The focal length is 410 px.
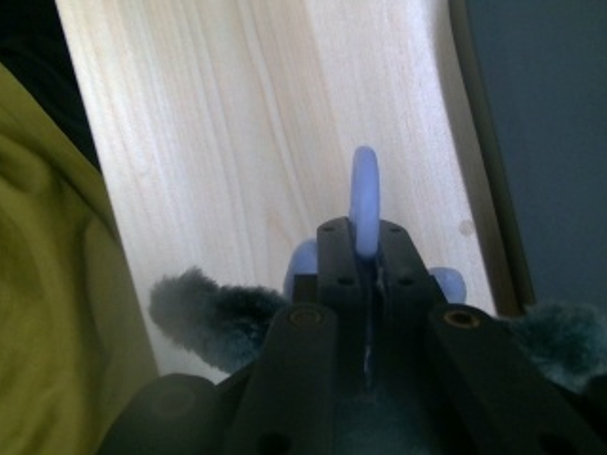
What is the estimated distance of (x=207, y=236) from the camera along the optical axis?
186mm

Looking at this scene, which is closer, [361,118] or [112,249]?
[361,118]

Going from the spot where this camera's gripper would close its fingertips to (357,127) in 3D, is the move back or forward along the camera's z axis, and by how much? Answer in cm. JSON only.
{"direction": "forward", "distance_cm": 5.6}

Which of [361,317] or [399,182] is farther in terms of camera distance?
[399,182]

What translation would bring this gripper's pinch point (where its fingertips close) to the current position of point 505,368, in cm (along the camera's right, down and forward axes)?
(1.5, 1.4, -5.4)

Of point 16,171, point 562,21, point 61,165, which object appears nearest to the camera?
point 562,21

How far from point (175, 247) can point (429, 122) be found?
0.123m

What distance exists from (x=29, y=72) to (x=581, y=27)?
1.014 feet

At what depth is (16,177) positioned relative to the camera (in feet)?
0.798

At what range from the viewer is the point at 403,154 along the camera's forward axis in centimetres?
16.6

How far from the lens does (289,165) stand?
0.175 metres

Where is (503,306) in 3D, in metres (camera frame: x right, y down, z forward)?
(0.082, 0.032, 0.166)

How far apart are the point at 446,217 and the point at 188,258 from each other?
0.114 meters

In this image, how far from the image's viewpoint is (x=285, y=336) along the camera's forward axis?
67 millimetres

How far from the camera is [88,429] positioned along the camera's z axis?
265 millimetres

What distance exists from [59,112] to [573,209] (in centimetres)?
29.1

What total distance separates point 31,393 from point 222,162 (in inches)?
7.66

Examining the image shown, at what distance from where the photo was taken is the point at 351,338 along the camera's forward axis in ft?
0.251

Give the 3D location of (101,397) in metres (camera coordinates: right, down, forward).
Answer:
(-0.128, 0.108, 0.266)

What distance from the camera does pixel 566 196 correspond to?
0.511 ft

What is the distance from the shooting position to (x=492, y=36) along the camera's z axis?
0.154m

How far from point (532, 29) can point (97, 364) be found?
0.287 metres

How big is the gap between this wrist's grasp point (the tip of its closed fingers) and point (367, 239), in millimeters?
13

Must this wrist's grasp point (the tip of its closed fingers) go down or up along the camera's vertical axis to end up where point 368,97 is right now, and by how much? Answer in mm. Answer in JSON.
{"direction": "up", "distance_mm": 59}

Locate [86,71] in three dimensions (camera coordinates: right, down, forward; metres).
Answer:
(-0.096, -0.069, 0.185)

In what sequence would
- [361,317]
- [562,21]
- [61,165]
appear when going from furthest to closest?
1. [61,165]
2. [562,21]
3. [361,317]

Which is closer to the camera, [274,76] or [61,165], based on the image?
[274,76]
